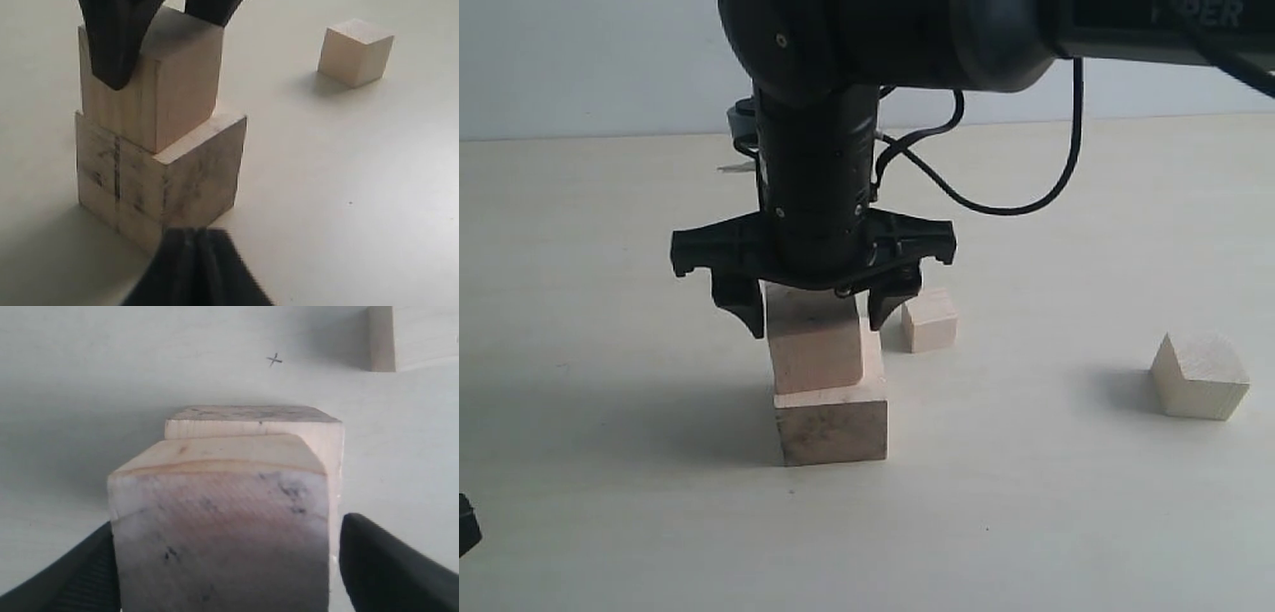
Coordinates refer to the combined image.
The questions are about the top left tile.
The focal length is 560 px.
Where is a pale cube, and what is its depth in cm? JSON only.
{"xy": [356, 52], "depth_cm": 55.0}
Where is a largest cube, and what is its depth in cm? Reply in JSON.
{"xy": [164, 173], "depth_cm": 32.1}
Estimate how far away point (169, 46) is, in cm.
29.7
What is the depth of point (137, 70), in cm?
29.9
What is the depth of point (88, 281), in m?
0.345
